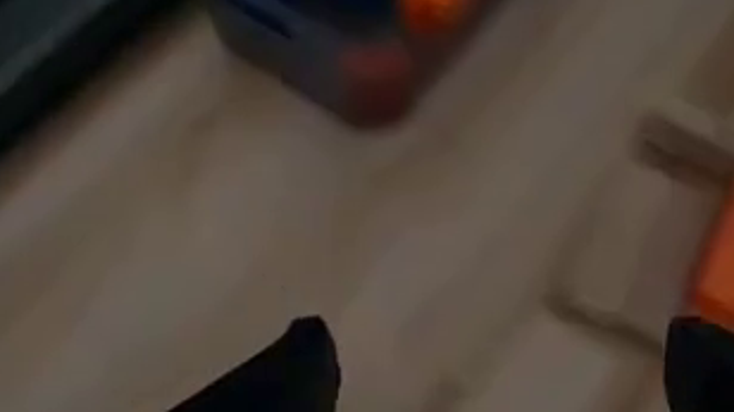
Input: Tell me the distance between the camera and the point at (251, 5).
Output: 14.0 inches
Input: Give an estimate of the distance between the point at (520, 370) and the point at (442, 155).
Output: 4.4 inches
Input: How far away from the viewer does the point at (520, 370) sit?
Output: 12.8 inches
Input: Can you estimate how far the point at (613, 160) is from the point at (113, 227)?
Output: 9.5 inches
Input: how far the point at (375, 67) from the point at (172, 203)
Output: 4.6 inches
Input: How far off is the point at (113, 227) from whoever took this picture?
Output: 14.7 inches
